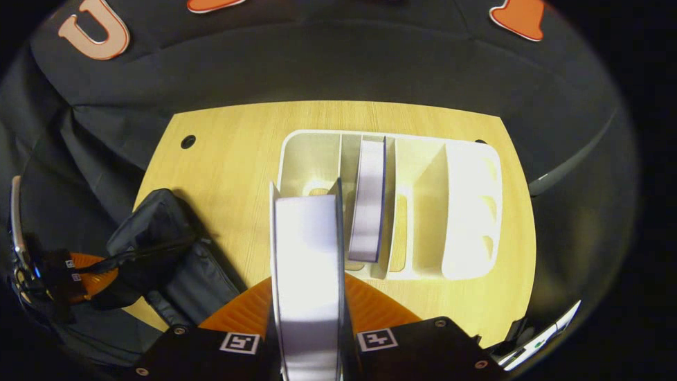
(1) How distant is the point at [159, 87] from the point at [331, 110] in cm? Answer in JSON.
Solution: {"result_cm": 50.9}
(2) Estimate the distance between the camera and the point at [221, 189]. I need it in cm. Answer in JSON.
Solution: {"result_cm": 48.7}
(3) What is the distance between the point at [434, 50] and the point at [386, 55], measured point to point in cm? Answer in JSON.
Solution: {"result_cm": 10.1}
(4) camera to the point at [331, 110] distance pls
I need it in cm. Answer in JSON.
Solution: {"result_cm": 56.9}
(5) Depth reading at the point at [246, 187] in cm? Answer in JSON.
Solution: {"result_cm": 48.7}
(6) Quick one: depth of the point at [159, 87] in cm? Answer in JSON.
Solution: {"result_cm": 40.9}
(7) Distance of the point at [142, 127] relative to the point at [246, 187] in cm? Answer in JSON.
Solution: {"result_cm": 63.7}
